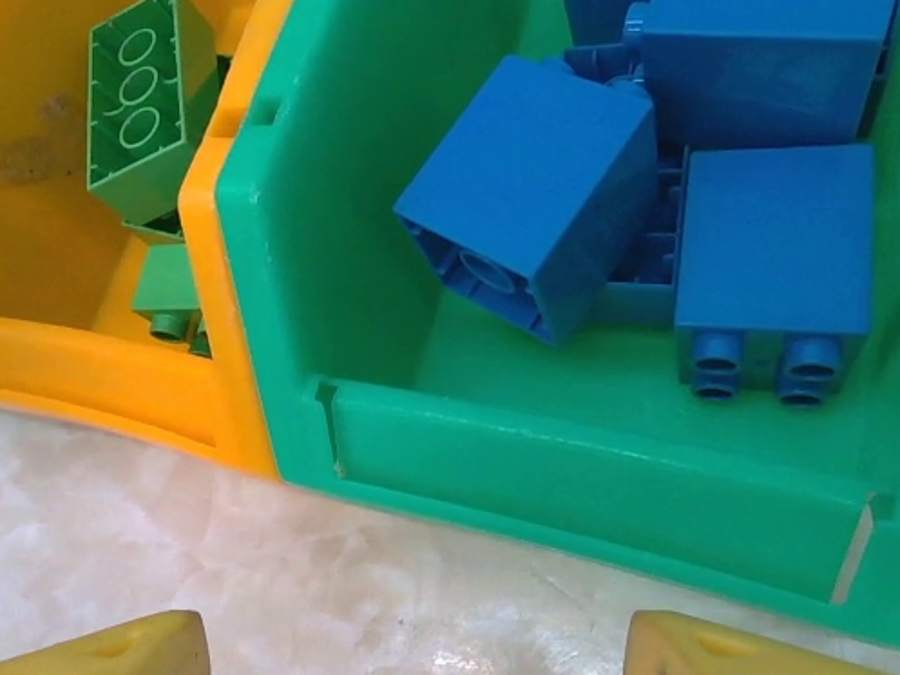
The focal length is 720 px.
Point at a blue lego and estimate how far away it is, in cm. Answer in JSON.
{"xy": [527, 207], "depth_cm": 12.2}
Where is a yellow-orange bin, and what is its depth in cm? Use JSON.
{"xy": [11, 266], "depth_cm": 20.8}
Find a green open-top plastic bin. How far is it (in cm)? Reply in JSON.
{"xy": [841, 516], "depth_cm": 10.2}
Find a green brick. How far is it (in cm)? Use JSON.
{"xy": [153, 95], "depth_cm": 19.2}
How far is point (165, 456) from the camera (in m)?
0.210
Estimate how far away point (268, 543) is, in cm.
18.7
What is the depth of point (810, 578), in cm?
10.8
